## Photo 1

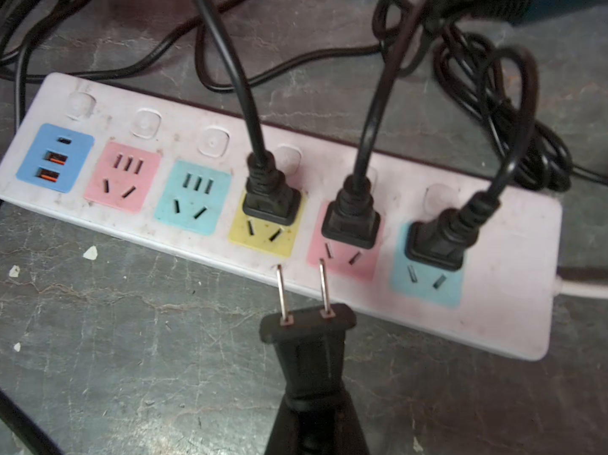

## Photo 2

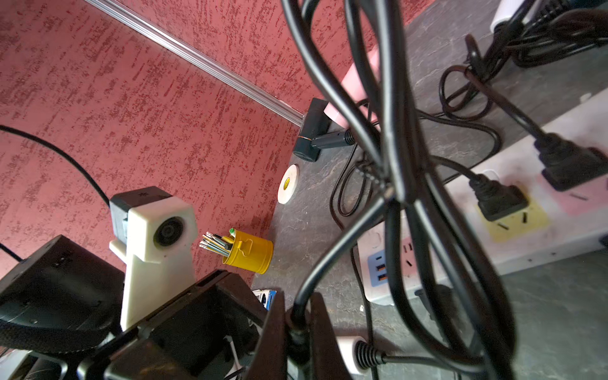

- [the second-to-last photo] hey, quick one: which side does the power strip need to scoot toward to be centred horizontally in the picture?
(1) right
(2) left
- 2
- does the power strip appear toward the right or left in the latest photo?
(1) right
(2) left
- 1
